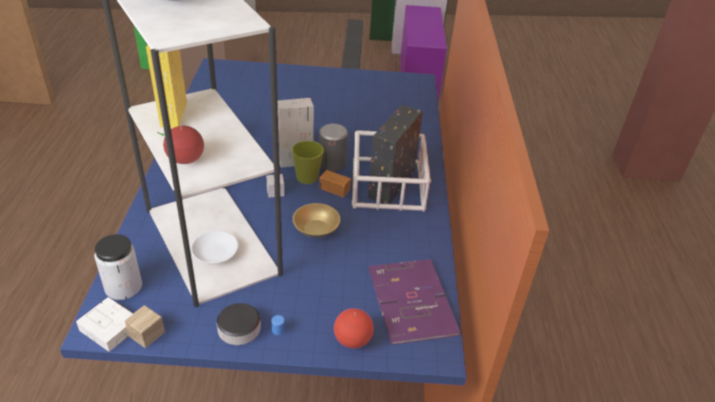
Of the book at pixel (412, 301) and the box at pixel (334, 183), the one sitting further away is the box.
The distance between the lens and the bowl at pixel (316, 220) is 1.54 m.
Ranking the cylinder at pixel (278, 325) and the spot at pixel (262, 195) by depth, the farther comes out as the spot at pixel (262, 195).
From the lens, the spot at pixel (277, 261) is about 1.37 m away.
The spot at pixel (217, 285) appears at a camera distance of 1.36 m.
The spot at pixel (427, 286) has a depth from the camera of 1.38 m.
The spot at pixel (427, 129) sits 1.88 m from the camera.
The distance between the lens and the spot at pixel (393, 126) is 1.53 m.
